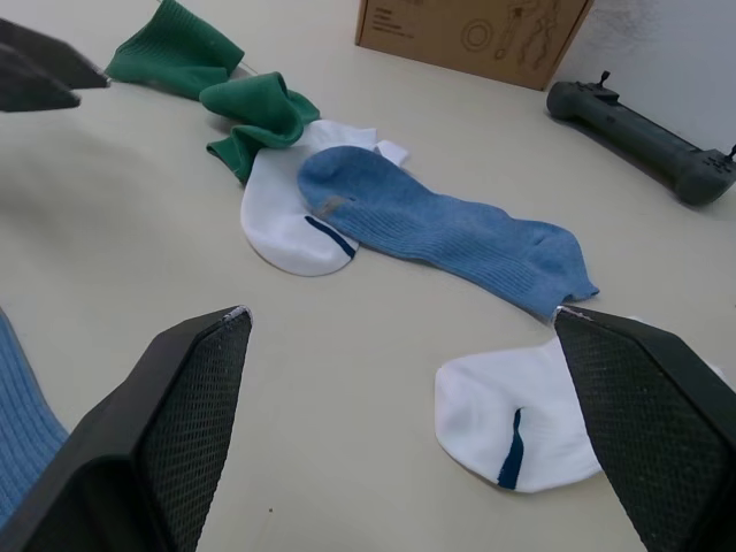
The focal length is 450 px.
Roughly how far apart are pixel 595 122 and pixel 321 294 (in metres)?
0.416

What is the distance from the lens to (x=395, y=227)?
1.015ft

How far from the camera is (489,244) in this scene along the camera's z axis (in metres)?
0.314

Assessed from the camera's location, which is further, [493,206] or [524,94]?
[524,94]

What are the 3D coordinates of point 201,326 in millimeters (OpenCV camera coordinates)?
(-30, 10, 81)

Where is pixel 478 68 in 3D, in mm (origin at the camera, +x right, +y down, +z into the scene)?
(144, -265, 577)

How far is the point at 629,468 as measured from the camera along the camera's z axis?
0.247ft

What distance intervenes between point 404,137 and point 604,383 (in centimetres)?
36.1

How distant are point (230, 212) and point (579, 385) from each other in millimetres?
249

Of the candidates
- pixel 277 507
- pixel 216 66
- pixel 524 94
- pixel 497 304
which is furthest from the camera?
pixel 524 94

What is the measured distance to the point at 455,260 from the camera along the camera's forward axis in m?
0.302

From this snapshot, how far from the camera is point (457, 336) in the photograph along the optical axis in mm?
260

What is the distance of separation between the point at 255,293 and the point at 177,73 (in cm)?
24.9

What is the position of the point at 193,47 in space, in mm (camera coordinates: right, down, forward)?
(-157, -203, 400)

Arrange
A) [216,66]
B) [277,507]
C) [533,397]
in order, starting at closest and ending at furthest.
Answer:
[277,507], [533,397], [216,66]

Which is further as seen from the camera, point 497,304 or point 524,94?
point 524,94

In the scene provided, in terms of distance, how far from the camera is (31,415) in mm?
178

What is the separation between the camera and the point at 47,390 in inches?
7.49

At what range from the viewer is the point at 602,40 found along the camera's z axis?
0.594m

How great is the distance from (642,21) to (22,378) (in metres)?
0.713

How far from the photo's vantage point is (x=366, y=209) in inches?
12.21

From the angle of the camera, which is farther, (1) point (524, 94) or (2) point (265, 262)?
(1) point (524, 94)

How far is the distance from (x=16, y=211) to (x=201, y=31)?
23.4cm
